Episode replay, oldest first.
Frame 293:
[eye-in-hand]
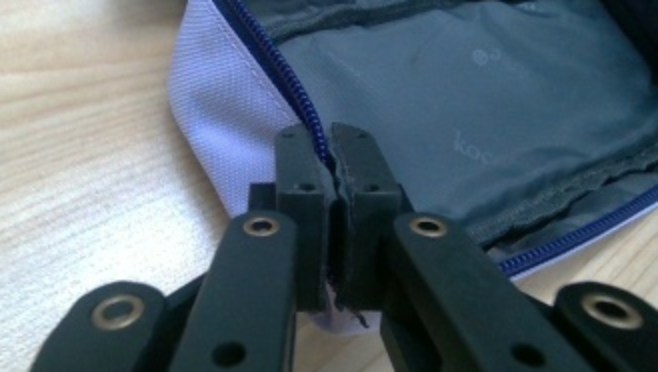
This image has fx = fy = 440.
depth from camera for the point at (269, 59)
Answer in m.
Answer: Somewhere near 0.101 metres.
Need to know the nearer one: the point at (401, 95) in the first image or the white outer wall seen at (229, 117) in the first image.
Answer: The white outer wall seen at (229, 117) in the first image sits closer.
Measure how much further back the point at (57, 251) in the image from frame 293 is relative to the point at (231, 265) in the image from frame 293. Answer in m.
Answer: 0.046 metres.
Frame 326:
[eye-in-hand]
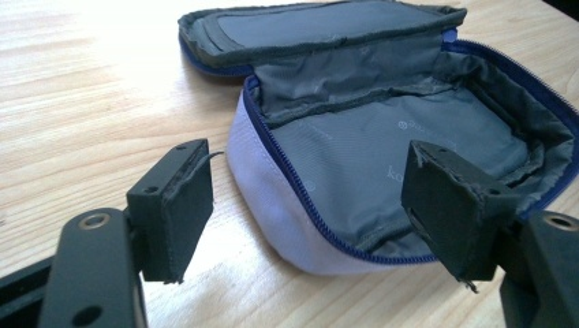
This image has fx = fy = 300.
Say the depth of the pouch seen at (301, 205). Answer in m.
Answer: Close to 0.122 metres.
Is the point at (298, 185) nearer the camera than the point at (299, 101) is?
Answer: Yes.
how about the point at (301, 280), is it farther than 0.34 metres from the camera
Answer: No.
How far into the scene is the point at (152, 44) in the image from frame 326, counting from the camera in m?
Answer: Somewhere near 0.222 metres.
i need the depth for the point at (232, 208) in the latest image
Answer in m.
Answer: 0.160 metres or so.
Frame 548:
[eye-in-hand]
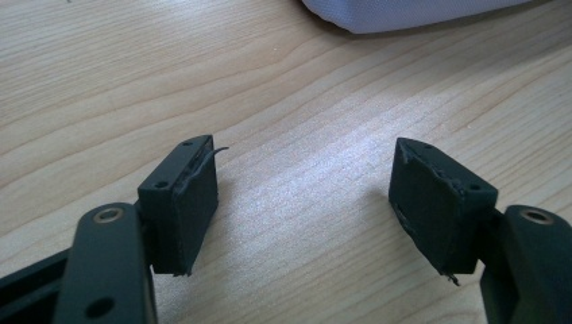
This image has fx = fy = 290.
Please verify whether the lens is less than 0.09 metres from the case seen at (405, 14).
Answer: No.
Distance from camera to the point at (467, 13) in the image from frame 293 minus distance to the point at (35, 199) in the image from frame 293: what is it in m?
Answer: The point at (467, 13) in the image from frame 293 is farther by 0.076 metres.
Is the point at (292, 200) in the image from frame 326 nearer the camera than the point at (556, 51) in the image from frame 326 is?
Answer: Yes.
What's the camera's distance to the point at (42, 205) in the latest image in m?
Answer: The camera is 0.102 metres from the point at (42, 205) in the latest image.
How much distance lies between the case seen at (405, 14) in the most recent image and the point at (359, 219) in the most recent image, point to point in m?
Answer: It's about 0.093 metres.
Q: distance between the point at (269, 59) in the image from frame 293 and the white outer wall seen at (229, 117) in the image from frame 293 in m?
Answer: It's about 0.020 metres.
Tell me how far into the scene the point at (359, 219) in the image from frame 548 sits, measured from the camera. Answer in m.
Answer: About 0.105 metres.
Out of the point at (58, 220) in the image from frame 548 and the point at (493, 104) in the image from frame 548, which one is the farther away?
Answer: The point at (493, 104) in the image from frame 548, I'd say.
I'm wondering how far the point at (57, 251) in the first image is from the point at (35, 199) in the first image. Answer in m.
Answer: About 0.017 metres.
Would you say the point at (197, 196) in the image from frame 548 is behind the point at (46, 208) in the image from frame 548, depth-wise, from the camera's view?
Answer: No.
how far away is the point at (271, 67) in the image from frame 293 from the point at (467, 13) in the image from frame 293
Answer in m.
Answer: The distance is about 0.123 metres.
